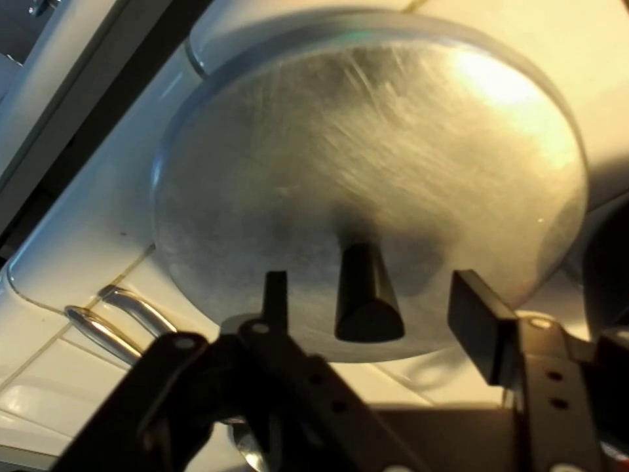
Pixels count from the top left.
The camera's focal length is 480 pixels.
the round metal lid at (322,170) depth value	15.1 centimeters.
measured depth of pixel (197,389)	11.0 centimeters.
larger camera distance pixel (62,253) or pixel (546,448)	Pixel (62,253).
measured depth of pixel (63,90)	22.2 centimeters.
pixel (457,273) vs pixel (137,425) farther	Pixel (457,273).
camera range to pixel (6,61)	102.4 centimeters.
